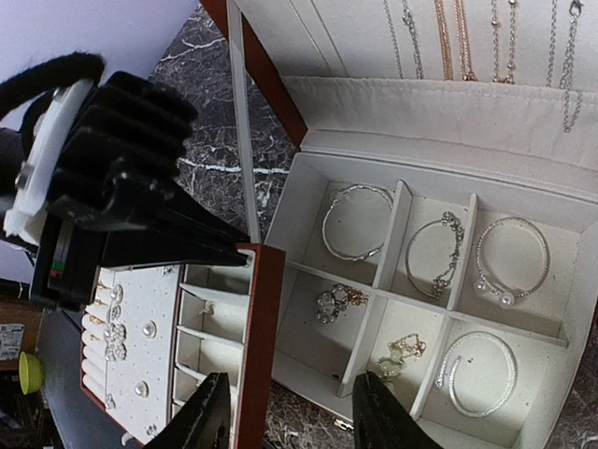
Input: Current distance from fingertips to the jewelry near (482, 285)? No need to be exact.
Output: 17 cm
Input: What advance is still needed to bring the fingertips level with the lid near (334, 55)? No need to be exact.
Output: 13 cm
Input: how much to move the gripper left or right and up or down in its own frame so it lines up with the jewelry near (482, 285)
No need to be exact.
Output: 13 cm right and 3 cm down
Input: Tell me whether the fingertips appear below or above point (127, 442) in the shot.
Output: above
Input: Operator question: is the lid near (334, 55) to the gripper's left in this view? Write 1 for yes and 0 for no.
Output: 0
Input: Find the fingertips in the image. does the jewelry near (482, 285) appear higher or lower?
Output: higher
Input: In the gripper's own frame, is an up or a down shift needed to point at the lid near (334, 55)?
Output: up
